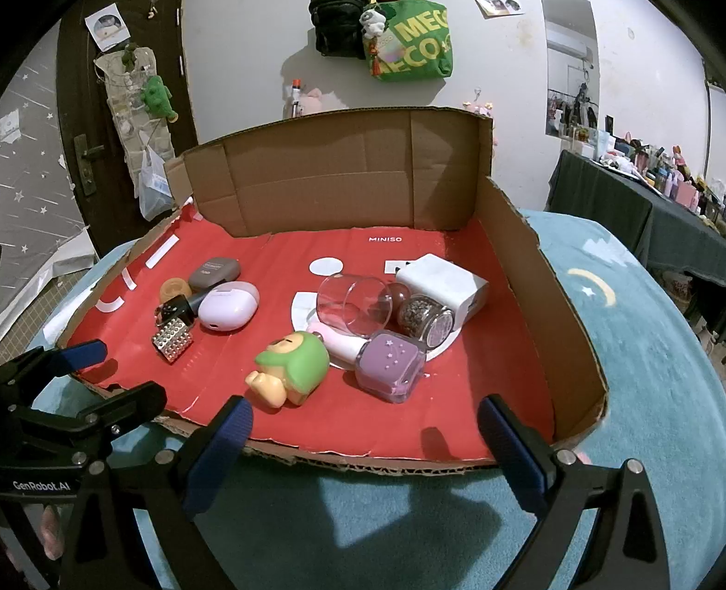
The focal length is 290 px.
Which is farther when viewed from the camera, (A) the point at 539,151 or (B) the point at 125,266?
(A) the point at 539,151

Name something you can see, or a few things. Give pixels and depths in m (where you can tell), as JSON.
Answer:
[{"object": "small glitter jar", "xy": [425, 316], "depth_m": 0.174}, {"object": "clear glass", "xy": [354, 304]}, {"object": "purple nail polish bottle", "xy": [391, 367], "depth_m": 0.152}, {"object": "cluttered dark table", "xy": [641, 214]}, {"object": "white charger", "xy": [444, 286], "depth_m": 0.193}, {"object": "green-hooded figurine", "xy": [289, 367], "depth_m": 0.138}]

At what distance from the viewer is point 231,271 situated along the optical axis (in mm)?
259

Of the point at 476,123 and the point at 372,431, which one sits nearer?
the point at 372,431

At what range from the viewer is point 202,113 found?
1.119 metres

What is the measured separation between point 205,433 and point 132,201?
4.370 ft

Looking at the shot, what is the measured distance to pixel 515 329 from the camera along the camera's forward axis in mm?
161

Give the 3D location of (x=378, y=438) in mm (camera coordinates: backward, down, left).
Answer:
(-137, 76, -8)

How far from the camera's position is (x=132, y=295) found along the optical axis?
0.224 metres

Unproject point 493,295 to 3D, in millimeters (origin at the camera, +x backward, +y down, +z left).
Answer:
(-198, -1, -98)

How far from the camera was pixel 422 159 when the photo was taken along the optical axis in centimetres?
26.4

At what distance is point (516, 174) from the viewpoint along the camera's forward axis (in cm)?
111.5

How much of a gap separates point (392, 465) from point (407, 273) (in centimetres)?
14.4

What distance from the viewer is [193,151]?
279 millimetres

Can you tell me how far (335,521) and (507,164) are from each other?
140.7cm

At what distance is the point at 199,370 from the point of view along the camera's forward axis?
179 millimetres

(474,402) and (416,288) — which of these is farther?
(416,288)

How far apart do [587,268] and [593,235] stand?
12.5 centimetres
